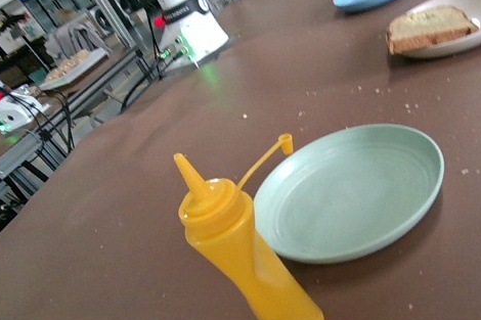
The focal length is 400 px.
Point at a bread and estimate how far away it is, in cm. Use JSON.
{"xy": [419, 30], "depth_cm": 55.1}
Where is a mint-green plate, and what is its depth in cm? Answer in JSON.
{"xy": [344, 197], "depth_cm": 41.1}
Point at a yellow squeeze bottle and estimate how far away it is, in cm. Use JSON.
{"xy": [216, 211], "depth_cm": 22.4}
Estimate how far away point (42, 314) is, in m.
0.499
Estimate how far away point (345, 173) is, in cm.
43.9
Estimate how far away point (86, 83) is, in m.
1.727
